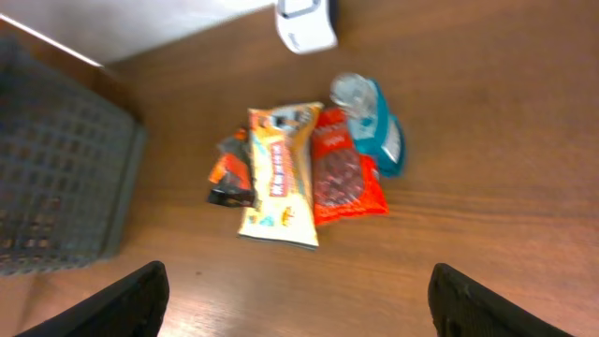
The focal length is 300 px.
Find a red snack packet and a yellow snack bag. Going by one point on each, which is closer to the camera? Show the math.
Red snack packet: pixel (348, 191), depth ≈ 39.4 cm
Yellow snack bag: pixel (279, 219), depth ≈ 43.8 cm
Comparison: 39.4 < 43.8
Answer: red snack packet
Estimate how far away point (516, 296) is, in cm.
30.5
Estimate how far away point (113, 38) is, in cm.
82.3
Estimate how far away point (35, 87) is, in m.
0.515
